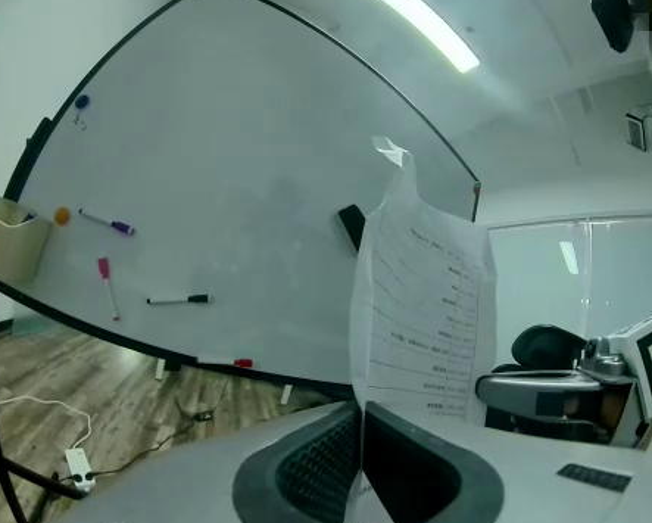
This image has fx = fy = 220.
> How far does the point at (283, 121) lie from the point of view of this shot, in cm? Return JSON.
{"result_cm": 48.9}
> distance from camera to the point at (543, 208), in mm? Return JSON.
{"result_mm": 1503}
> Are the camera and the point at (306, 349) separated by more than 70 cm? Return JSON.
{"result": false}
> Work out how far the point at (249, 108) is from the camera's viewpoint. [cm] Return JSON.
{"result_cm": 45.7}
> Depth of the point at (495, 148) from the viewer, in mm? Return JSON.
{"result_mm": 1936}
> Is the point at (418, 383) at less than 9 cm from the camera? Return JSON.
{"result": false}
